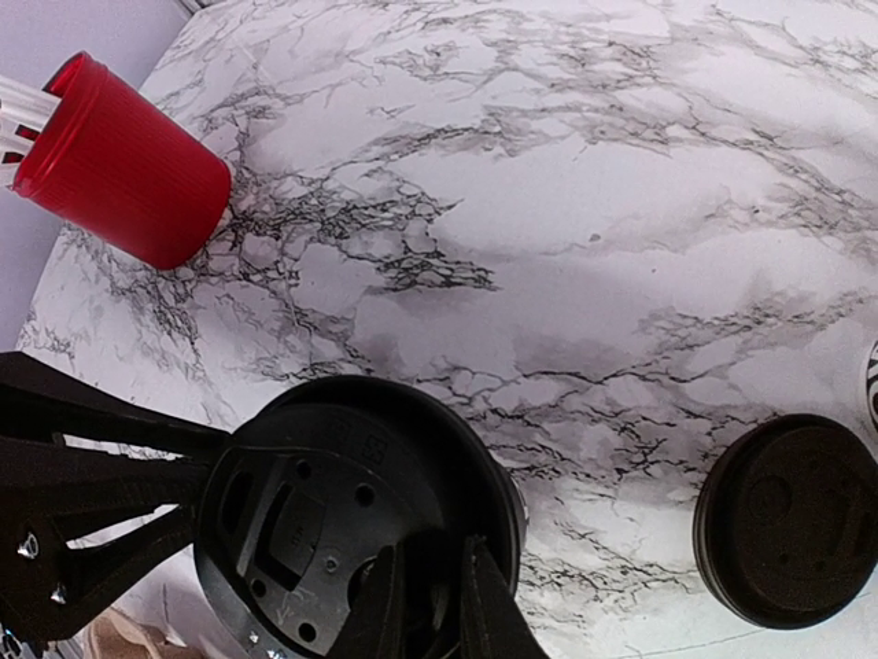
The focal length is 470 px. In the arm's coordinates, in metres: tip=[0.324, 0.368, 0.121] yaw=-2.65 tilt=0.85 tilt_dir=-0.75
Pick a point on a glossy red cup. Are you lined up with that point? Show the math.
Glossy red cup: pixel (111, 165)
Where the gripper would land if it went straight down: (433, 565)
Gap right in the picture ≈ -0.218 m
Gap up in the picture ≈ 0.197 m
Picture right, in the arm's axes = (cos(yaw), sin(yaw)) = (cos(-2.65), sin(-2.65)) = (-0.882, -0.472)
Picture up, in the arm's axes = (-sin(yaw), cos(yaw)) = (0.472, -0.882)
Move = gap right × picture right + gap up × picture up = -0.218 × (-0.882, -0.472) + 0.197 × (0.472, -0.882) = (0.285, -0.071) m
Goal = tip + move = (0.324, 0.368) + (0.285, -0.071) = (0.609, 0.297) m
Length of the move = √(0.285² + (-0.071)²) = 0.294 m
Lined up (within 0.02 m)? 0.294 ≥ 0.02, so no
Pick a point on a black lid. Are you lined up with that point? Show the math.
Black lid: pixel (788, 501)
Where the gripper would land if it went straight down: (433, 565)
Gap right in the picture ≈ 0.110 m
Gap up in the picture ≈ -0.002 m
Picture right, in the arm's axes = (cos(yaw), sin(yaw)) = (cos(-2.65), sin(-2.65)) = (-0.882, -0.472)
Picture up, in the arm's axes = (-sin(yaw), cos(yaw)) = (0.472, -0.882)
Move = gap right × picture right + gap up × picture up = 0.110 × (-0.882, -0.472) + (-0.002) × (0.472, -0.882) = (-0.098, -0.050) m
Goal = tip + move = (0.324, 0.368) + (-0.098, -0.050) = (0.226, 0.318) m
Length of the move = √((-0.098)² + (-0.050)²) = 0.110 m
Lined up (within 0.02 m)? 0.110 ≥ 0.02, so no
